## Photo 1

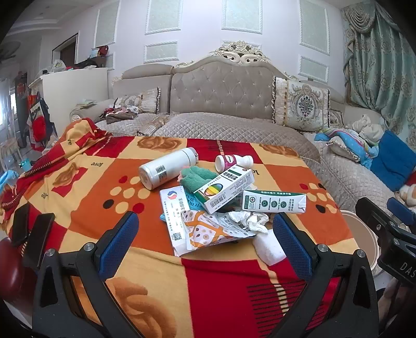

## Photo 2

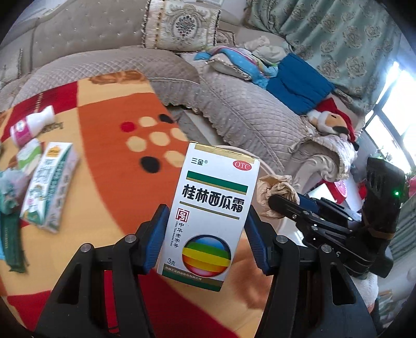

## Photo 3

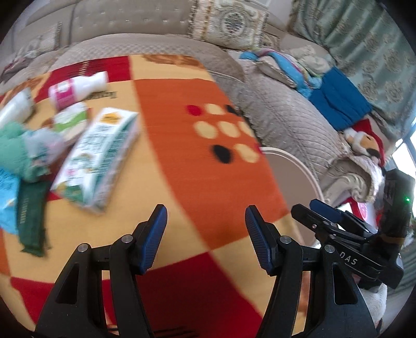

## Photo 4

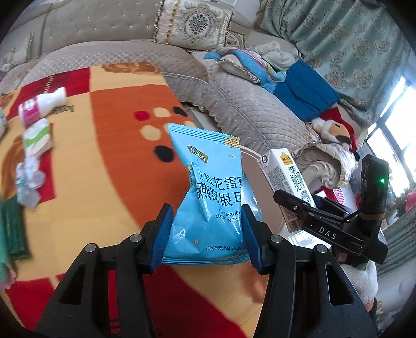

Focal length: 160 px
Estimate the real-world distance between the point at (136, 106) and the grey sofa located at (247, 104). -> about 704 millimeters
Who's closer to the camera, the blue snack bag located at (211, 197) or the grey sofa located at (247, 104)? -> the blue snack bag
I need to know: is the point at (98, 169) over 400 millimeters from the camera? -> nope
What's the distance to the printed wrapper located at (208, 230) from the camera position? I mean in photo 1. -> about 203 millimeters
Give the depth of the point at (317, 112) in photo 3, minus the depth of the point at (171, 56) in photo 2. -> -175 millimeters
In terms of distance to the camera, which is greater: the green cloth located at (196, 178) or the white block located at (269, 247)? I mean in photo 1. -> the green cloth
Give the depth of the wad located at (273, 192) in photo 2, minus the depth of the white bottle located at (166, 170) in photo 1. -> -196 millimeters
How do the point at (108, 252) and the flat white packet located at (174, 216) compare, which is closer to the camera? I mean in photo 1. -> the point at (108, 252)
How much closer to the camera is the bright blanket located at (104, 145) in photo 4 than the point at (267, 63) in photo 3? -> 596 millimeters
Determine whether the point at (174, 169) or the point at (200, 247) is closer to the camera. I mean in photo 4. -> the point at (200, 247)
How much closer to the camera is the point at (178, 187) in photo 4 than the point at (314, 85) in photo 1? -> 1105 millimeters
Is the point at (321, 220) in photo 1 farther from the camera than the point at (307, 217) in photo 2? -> yep
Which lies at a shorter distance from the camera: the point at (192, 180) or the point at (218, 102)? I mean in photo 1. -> the point at (192, 180)
